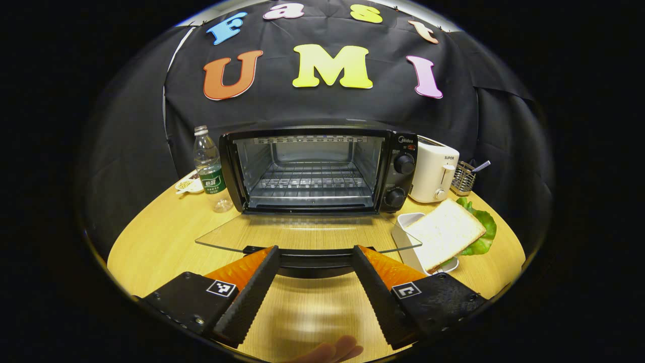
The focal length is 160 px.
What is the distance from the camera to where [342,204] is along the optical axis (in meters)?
0.291

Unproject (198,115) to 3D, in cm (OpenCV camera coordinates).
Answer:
(-57.1, -36.8, 52.5)

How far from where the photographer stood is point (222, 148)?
22.2cm

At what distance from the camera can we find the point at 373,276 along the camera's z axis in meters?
0.089

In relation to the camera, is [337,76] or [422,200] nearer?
[422,200]

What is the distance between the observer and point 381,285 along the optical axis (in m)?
0.076

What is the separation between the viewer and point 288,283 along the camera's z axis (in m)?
0.183

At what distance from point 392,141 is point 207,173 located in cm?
34.9

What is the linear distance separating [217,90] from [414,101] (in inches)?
34.57

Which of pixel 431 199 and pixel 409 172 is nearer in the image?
pixel 409 172

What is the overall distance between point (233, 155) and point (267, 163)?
168 mm

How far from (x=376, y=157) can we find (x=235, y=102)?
636mm

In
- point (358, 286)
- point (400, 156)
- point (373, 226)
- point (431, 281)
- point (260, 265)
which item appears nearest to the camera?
point (431, 281)

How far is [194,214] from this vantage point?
0.996 ft

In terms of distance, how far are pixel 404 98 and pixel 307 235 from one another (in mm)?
699

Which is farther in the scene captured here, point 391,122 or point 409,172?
point 391,122

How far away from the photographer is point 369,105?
0.561 meters

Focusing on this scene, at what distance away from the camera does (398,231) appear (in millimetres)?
232

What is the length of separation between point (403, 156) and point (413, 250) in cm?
16.0

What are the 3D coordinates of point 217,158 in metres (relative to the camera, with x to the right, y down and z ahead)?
(-0.216, -0.062, 0.284)

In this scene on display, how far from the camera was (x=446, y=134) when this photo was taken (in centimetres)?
57.5

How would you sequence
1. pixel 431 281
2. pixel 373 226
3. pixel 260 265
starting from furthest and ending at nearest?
pixel 373 226 > pixel 260 265 > pixel 431 281

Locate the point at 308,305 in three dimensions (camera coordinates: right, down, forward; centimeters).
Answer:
(-1.5, 17.5, 15.0)
